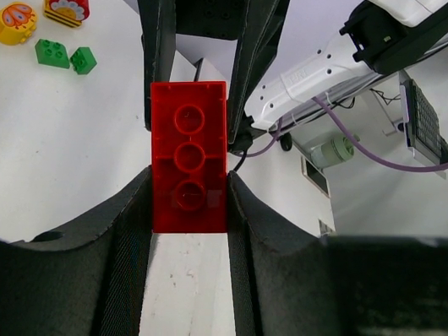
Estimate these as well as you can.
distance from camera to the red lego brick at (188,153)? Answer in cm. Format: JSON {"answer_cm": 14}
